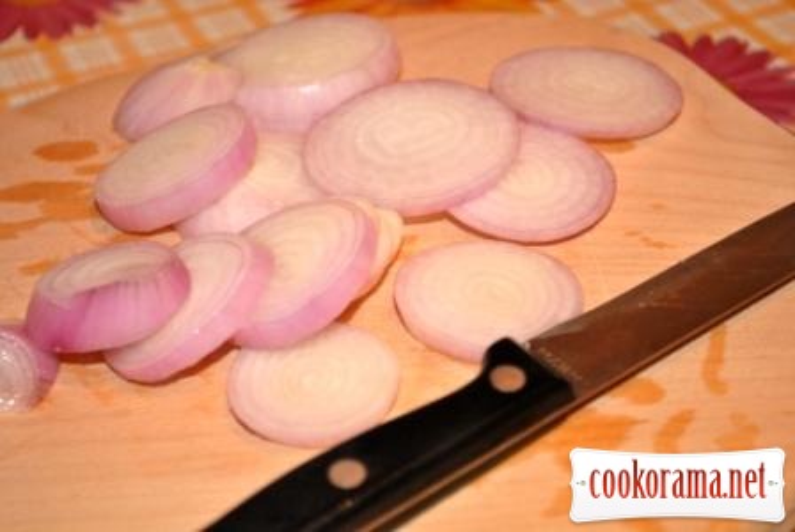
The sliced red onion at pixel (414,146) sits 42.5 centimetres from the camera.
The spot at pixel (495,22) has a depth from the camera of 49.6 centimetres.
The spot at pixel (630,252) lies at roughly 41.5 centimetres from the camera.
